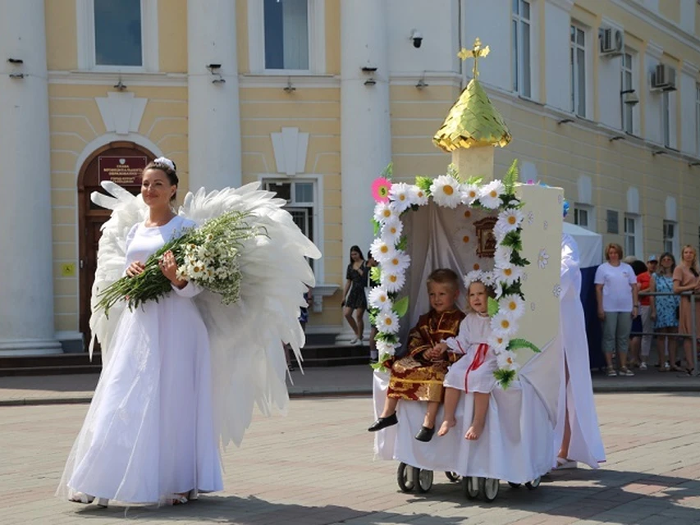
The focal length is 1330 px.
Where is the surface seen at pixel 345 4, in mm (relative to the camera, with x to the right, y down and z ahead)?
(-88, -4595, 23734)

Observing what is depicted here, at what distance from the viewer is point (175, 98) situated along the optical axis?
23.4m

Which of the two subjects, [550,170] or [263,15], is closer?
[263,15]

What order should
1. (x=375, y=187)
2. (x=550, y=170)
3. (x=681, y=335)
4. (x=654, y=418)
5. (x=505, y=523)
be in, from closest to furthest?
(x=505, y=523) < (x=375, y=187) < (x=654, y=418) < (x=681, y=335) < (x=550, y=170)

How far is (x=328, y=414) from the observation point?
14.4 m

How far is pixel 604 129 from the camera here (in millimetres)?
31228

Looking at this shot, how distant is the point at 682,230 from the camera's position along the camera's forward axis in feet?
120

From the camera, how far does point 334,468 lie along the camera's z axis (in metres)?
9.82

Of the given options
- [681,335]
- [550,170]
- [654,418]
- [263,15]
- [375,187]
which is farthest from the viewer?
[550,170]

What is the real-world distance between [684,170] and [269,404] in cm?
3029

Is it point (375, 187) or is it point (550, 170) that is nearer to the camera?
point (375, 187)

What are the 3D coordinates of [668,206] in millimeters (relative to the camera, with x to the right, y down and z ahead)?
(8472, -1496, 35482)

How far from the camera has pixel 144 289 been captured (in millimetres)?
8287

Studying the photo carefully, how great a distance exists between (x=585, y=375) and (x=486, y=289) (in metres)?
1.51

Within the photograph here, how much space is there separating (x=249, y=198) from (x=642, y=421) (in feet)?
19.6

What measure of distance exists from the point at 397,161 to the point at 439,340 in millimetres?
15501

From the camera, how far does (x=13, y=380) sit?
20.2 m

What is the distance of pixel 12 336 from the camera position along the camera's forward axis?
21.9m

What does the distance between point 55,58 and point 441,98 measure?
6912 mm

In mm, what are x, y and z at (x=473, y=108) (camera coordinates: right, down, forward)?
(873, -1084, 9392)

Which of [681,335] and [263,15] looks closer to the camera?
[681,335]

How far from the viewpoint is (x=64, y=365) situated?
2138 cm

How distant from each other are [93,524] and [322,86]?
1713 centimetres
